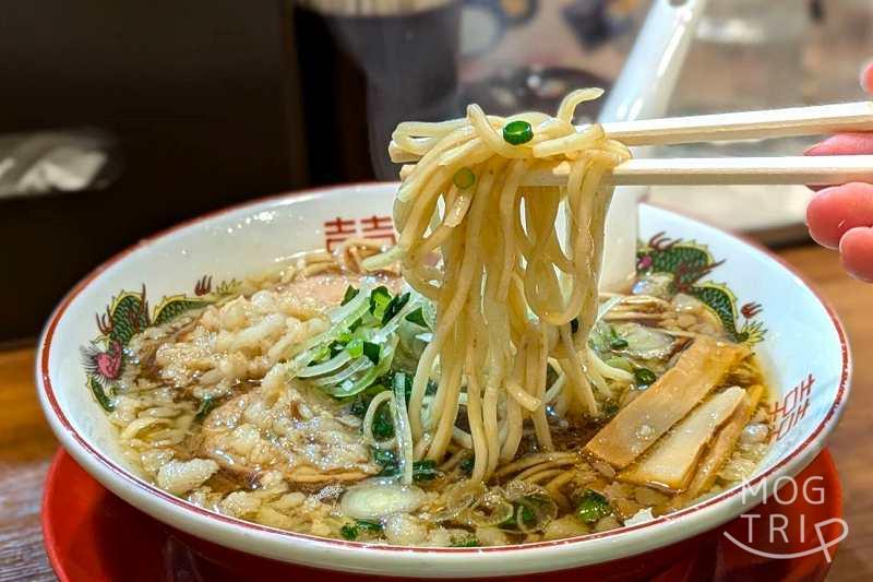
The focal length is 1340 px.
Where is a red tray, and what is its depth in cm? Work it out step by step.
Position in the image: (179, 554)
Opposite edges: (43, 532), (839, 537)
Size in pixels = √((839 - 43)² + (537 - 532)²) = 796 px
Physical size ≈ 20.3 cm
Distance = focal length · physical size / size in pixels = 1340 · 20.3 / 796 = 34.2 cm
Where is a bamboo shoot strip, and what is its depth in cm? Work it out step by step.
Position in the image: (666, 402)
Opposite edges: (600, 459), (731, 343)
Size in pixels = √((731 - 600)² + (459 - 343)²) = 175 px
Physical size ≈ 4.8 cm
Distance = focal length · physical size / size in pixels = 1340 · 4.8 / 175 = 36.8 cm
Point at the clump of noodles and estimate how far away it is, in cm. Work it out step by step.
Position in the image: (501, 275)
Opposite edges: (485, 478), (511, 118)
Size in pixels = √((511 - 485)² + (478 - 118)²) = 361 px
Physical size ≈ 9.1 cm
Distance = focal length · physical size / size in pixels = 1340 · 9.1 / 361 = 33.8 cm
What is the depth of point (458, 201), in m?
0.329
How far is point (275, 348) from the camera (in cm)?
40.0
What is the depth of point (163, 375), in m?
0.396
